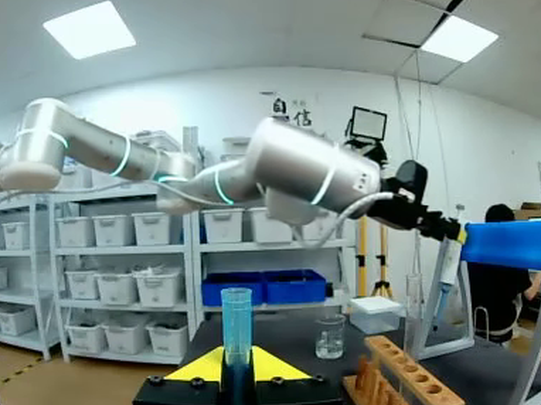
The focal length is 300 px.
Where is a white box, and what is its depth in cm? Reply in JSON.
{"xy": [225, 221], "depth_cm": 206.7}
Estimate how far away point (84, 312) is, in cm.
237.2
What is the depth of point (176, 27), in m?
1.866
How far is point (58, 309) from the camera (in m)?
2.100
